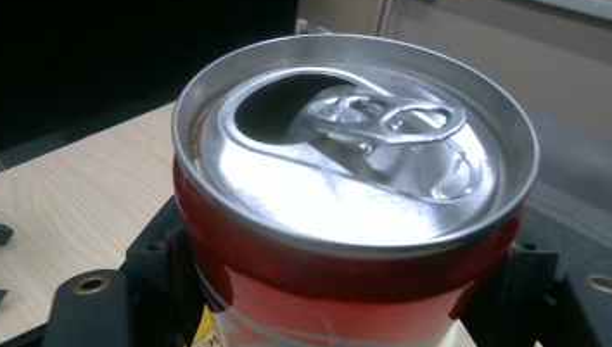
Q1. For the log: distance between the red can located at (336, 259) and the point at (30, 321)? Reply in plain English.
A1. Measured point to point, the red can located at (336, 259) and the point at (30, 321) are 0.399 m apart.

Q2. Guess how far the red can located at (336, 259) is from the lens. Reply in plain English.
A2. The range from the camera to the red can located at (336, 259) is 0.060 m.

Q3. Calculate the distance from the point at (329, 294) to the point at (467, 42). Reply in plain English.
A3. Taking depth into account, the point at (329, 294) and the point at (467, 42) are 1.592 m apart.

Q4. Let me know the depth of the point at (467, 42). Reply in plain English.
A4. The camera depth at the point at (467, 42) is 1.445 m.

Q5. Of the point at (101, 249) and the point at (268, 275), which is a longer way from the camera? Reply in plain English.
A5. Given the point at (101, 249) and the point at (268, 275), the farther one from the lens is the point at (101, 249).

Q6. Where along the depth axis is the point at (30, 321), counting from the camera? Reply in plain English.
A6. Measured from the camera, the point at (30, 321) is 0.333 m away.

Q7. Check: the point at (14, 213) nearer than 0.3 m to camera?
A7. No.

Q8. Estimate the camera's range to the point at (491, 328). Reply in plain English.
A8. The point at (491, 328) appears at a camera distance of 0.076 m.

